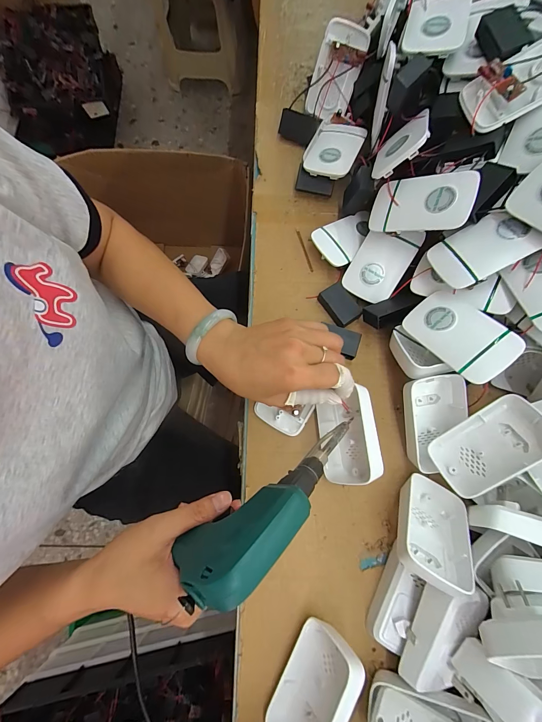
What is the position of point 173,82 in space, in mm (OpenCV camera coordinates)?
(-435, -1245, 1391)

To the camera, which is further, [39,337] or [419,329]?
[419,329]

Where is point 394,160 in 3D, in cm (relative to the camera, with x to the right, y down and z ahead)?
(12.2, -19.8, 30.7)

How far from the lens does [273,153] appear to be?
1.407 ft

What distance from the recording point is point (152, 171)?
93.9 centimetres

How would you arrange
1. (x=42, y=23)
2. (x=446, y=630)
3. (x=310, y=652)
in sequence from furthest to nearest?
(x=42, y=23), (x=310, y=652), (x=446, y=630)

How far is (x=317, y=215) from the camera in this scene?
16.17 inches

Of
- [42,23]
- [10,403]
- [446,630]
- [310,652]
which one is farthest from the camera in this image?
[42,23]

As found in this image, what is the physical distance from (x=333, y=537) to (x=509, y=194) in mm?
369

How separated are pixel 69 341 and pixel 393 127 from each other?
406mm

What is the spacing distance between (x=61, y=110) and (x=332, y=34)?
129.1 cm

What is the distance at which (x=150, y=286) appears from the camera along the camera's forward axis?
1.061ft

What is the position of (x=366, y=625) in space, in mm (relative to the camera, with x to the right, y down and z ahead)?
(90, 252, 296)

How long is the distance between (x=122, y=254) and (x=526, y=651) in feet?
1.473

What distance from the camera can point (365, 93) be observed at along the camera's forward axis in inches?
15.86

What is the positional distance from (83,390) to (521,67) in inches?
19.15

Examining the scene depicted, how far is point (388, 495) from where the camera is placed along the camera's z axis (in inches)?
12.74

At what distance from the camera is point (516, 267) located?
29.4cm

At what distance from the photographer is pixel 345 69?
40.5cm

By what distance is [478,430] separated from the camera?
30.7 centimetres

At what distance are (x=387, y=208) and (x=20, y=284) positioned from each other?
0.338m

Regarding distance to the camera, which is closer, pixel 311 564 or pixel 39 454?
pixel 39 454

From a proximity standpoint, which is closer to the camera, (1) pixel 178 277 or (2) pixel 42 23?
(1) pixel 178 277
